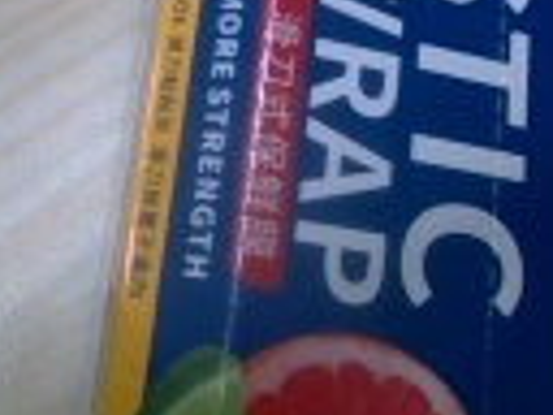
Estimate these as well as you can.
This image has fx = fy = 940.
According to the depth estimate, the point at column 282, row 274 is 92 millimeters from the camera.
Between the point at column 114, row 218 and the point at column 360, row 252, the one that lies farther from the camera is the point at column 114, row 218.
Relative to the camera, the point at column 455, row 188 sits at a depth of 98 millimeters.
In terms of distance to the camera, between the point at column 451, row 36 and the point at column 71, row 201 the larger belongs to the point at column 71, row 201.
